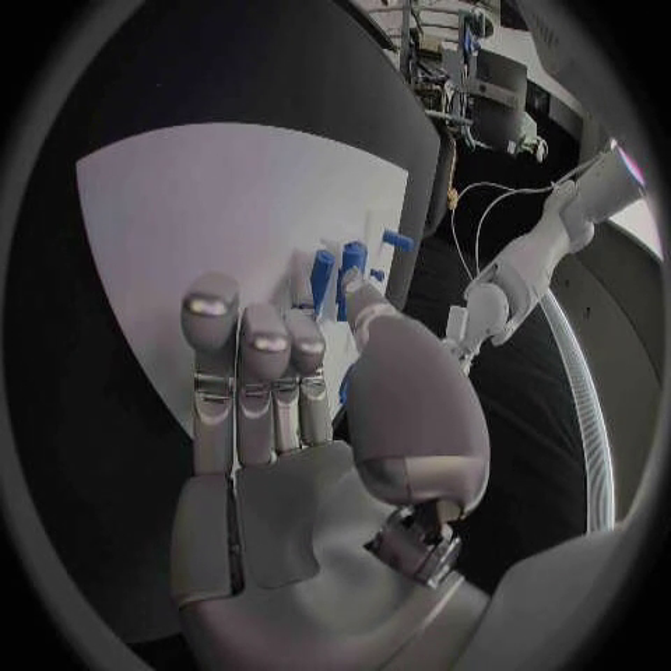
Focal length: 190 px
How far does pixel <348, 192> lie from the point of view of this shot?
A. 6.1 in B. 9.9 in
A.
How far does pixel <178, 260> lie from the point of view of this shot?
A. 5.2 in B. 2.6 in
B.
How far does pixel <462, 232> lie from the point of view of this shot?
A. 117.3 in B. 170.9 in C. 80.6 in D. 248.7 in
C.
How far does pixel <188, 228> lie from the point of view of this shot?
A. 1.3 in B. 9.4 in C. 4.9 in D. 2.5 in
D.
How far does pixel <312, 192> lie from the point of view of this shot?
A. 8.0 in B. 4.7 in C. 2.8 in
B.
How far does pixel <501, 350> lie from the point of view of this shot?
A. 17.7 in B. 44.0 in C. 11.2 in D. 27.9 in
B.
